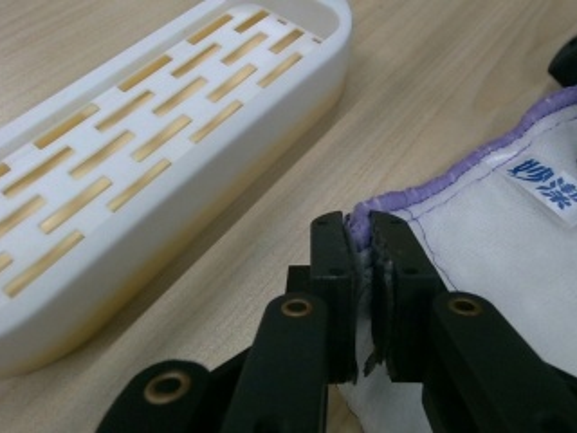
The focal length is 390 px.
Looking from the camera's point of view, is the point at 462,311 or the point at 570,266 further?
the point at 570,266

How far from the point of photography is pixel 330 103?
142 mm

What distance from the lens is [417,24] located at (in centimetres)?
17.0

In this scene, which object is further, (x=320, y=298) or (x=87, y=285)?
(x=87, y=285)

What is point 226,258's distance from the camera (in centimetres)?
11.9

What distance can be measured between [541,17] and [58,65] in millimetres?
211

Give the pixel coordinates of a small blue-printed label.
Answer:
(552, 186)

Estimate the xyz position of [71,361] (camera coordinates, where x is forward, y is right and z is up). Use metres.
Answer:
(0.107, -0.056, -0.038)

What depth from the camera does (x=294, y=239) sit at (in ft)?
0.40

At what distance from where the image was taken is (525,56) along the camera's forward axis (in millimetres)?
158

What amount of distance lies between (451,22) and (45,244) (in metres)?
0.18

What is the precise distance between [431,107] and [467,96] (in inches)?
0.66

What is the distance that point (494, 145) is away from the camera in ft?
0.39

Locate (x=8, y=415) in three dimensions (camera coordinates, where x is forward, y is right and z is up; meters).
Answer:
(0.101, -0.068, -0.048)

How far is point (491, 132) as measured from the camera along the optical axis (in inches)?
5.46

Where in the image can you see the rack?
(123, 170)

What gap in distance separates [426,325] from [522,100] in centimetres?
12.1

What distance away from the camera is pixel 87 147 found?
127 millimetres

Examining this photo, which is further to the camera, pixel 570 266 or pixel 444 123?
pixel 444 123
